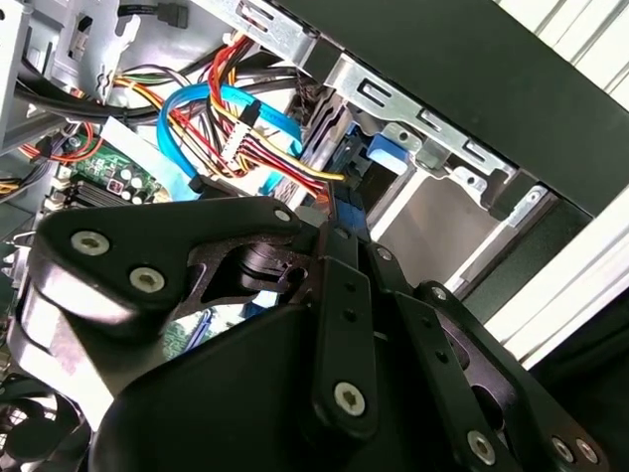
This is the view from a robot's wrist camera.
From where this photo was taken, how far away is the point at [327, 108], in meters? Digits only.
0.228
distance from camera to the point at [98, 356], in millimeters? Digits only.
66
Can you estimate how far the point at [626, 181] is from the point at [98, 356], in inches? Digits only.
7.2
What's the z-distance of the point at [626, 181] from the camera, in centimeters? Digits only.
15.0
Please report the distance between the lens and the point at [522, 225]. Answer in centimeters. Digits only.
16.4
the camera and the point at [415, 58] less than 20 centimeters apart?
Yes
